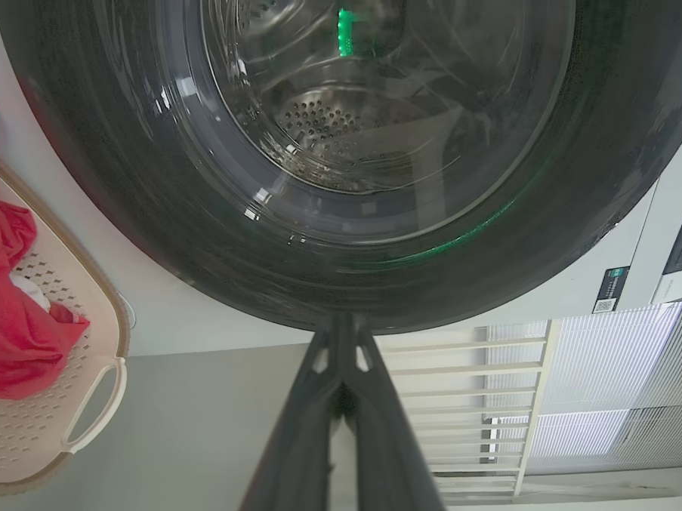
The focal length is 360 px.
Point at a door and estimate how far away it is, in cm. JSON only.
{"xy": [341, 197], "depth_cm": 36.8}
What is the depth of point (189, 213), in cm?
32.6
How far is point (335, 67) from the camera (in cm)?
30.6
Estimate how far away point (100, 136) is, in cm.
28.5
